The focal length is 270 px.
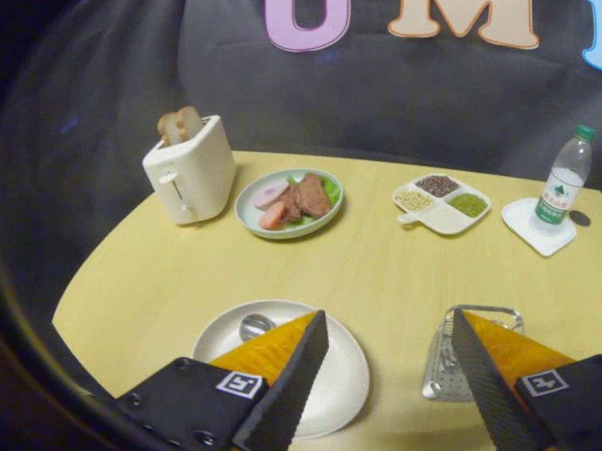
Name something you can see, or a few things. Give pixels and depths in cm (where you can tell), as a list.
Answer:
- water bottle (565, 177)
- toaster (189, 169): 47.2 cm
- plate (341, 386): 25.1 cm
- holder (445, 366)
- small dark disc (580, 218): 32.9 cm
- table (375, 273): 38.3 cm

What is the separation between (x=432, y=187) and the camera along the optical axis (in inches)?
19.68

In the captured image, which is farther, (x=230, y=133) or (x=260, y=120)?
(x=230, y=133)

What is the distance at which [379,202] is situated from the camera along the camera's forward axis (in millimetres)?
519

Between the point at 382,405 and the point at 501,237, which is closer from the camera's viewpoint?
the point at 382,405

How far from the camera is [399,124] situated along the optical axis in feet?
2.02

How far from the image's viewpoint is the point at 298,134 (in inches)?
30.68

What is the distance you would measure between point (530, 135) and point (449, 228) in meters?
0.40

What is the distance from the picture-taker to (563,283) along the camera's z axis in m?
0.26

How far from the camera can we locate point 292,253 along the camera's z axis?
0.45m

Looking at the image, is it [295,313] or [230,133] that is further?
[230,133]

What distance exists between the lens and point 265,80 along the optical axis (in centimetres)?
69.0

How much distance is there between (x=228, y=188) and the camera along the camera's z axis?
0.61 meters

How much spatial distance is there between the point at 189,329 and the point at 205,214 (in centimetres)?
27.3

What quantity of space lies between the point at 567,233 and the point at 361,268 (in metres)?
0.39

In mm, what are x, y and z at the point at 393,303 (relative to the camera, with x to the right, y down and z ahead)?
(116, 121, 336)

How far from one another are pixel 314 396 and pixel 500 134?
712 millimetres

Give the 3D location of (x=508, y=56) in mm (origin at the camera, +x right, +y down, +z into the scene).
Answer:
(406, -433, 350)
